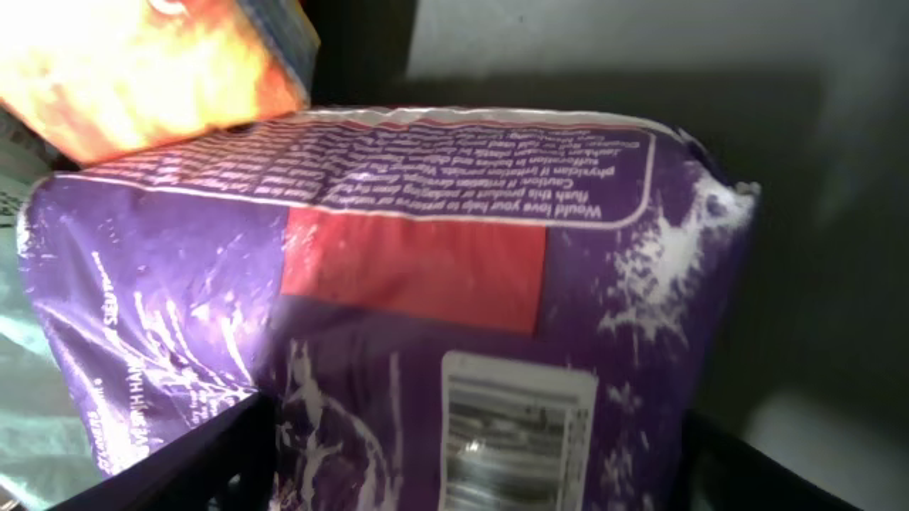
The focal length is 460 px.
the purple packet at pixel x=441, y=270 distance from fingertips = 42 mm
